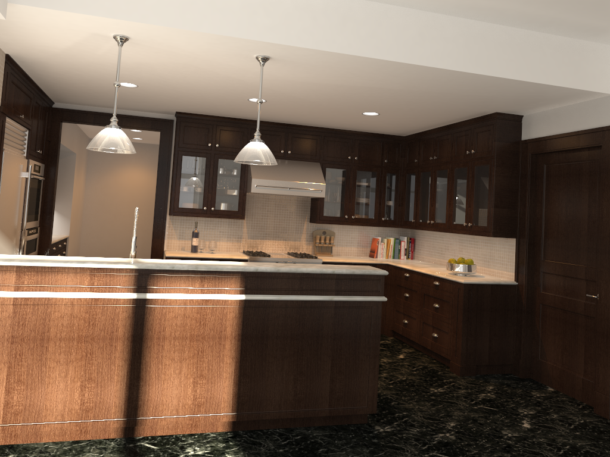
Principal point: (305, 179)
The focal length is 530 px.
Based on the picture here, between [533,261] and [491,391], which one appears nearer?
[491,391]

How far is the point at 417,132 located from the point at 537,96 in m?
2.32

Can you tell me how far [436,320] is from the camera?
5.51 metres

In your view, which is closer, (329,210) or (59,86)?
(59,86)

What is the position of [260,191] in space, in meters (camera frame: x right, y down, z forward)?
(-0.53, 0.15, 6.28)

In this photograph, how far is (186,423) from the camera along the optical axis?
3.40 meters

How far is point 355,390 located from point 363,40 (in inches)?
96.5

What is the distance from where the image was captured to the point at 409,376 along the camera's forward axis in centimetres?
491

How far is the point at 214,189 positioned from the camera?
643cm

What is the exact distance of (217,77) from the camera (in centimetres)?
455

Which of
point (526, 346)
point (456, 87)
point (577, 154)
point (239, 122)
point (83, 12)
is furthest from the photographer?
point (239, 122)

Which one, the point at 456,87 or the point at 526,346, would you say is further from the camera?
the point at 526,346

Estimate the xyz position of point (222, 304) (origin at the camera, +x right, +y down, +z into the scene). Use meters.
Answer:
(-0.54, 0.82, 3.42)

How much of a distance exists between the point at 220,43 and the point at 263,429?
8.63 ft

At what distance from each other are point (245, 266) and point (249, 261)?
270 cm

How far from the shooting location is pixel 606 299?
423 centimetres

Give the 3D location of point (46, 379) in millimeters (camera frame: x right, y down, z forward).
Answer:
(-1534, 1193, 3118)

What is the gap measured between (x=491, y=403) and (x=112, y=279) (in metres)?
3.17

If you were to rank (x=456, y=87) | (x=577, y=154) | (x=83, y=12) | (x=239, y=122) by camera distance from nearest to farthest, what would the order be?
1. (x=83, y=12)
2. (x=456, y=87)
3. (x=577, y=154)
4. (x=239, y=122)

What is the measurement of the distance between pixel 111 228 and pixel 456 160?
21.5 feet

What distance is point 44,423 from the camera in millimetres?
3101

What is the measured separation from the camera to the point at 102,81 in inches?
196

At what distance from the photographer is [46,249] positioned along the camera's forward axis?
614 cm
